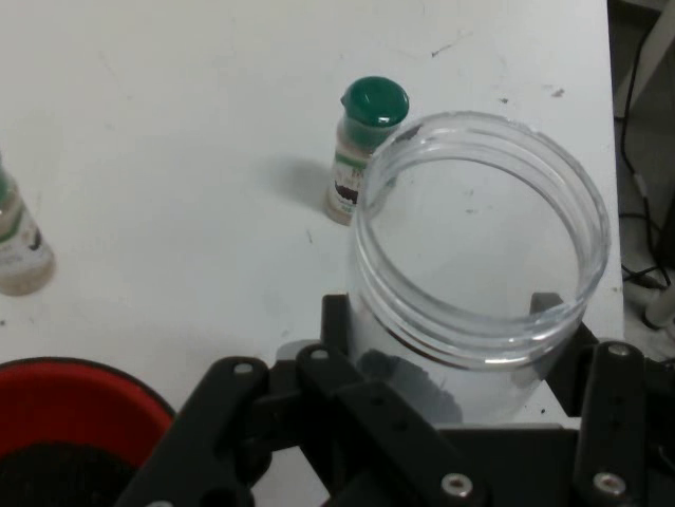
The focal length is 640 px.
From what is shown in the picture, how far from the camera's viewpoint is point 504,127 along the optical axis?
173 mm

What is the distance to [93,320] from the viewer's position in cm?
37.5

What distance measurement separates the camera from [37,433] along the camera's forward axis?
0.323 meters

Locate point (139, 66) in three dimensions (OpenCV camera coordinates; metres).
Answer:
(-0.148, -0.141, 0.482)

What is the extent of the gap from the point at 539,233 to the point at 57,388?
0.238m

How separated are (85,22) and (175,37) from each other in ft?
0.234

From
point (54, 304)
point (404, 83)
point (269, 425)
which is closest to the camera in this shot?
point (269, 425)

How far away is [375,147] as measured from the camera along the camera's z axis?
359 millimetres

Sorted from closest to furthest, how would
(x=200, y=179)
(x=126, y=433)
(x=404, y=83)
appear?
(x=126, y=433), (x=200, y=179), (x=404, y=83)

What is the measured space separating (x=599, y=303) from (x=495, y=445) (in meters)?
0.327

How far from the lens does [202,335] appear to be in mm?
376

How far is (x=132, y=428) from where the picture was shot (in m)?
0.310

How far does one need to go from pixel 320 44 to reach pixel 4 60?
23.6 centimetres

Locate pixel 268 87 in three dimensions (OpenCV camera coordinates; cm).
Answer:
(-5.2, -12.6, 48.2)

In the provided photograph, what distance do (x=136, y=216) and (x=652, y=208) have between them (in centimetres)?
99.3

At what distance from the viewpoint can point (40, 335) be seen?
36.8 centimetres

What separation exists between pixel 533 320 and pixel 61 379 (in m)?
0.235

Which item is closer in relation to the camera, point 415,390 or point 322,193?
point 415,390

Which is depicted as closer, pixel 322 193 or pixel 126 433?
pixel 126 433

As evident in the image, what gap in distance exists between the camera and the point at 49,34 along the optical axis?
492mm

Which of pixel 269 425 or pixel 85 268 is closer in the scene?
pixel 269 425

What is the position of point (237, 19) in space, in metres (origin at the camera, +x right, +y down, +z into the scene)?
(-0.080, -0.188, 0.516)

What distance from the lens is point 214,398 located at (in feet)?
0.418
